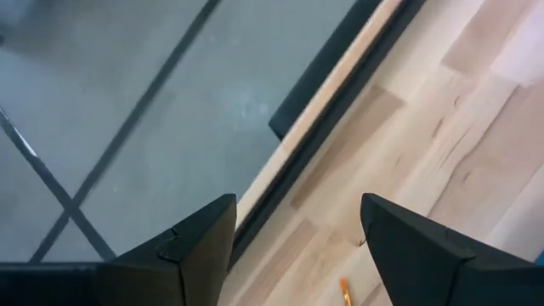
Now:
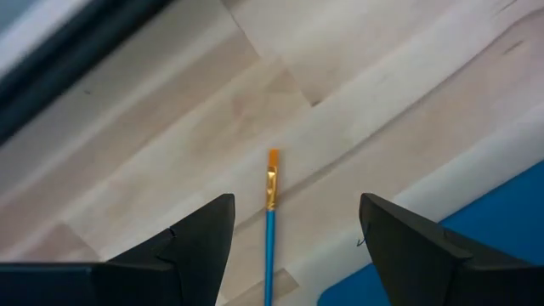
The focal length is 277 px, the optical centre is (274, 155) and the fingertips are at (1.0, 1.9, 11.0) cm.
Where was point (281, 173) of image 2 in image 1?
[352, 293]
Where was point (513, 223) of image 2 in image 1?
out of view
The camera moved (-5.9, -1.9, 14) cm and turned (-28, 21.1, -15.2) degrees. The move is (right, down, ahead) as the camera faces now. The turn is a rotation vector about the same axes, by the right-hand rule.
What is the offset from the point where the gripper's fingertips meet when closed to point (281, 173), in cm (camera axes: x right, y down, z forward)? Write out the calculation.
In image 1: (352, 293)
Lens distortion: small
Corrected for the turn = (352, 293) rotated by (28, -21.1, 15.2) degrees = (227, 147)
Parallax in x = 227 - 281 = -54 px
Pixels from centre = 227 - 274 = -47 px
Depth = (focal length × move right - pixels from centre × move ahead) / parallax = (277 × (-5.9) - (-47) × 14) / (-54) = (-1634.3 - (-658)) / (-54) = -976.3 / (-54) = 18.1 cm
Right of the camera = (x - centre x) × depth / focal length = (281 - 274) × 18.1 / 277 = 0.5 cm
Down from the camera = (y - centre y) × depth / focal length = (173 - 155) × 18.1 / 277 = 1.2 cm
Offset = (right, down, depth) - fingertips = (0.5, 1.2, 18.1) - (1.0, 1.9, 11.0) = (-0.5, -0.7, 7.1) cm
Between the fingers? no
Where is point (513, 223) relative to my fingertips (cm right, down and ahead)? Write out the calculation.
In image 1: out of view, so can't triangulate
Depth ≈ 20.2 cm
Right of the camera ≈ 17.7 cm
Down from the camera ≈ 5.1 cm
Offset = (right, down, depth) - fingertips = (17.7, 5.1, 20.2) - (1.0, 1.9, 11.0) = (16.7, 3.2, 9.2) cm
Between the fingers? no
